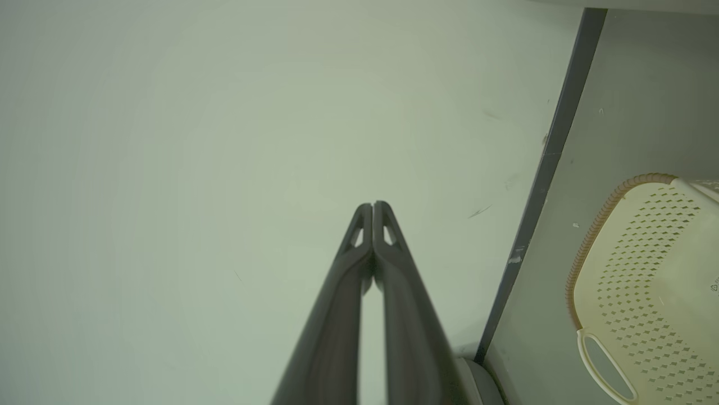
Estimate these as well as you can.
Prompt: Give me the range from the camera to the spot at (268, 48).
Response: 419 mm

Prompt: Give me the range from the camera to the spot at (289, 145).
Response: 520 mm

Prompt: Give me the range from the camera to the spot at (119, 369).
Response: 925 mm

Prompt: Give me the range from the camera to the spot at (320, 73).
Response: 449 mm

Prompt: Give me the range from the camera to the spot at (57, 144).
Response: 463 mm

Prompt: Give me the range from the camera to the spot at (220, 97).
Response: 454 mm

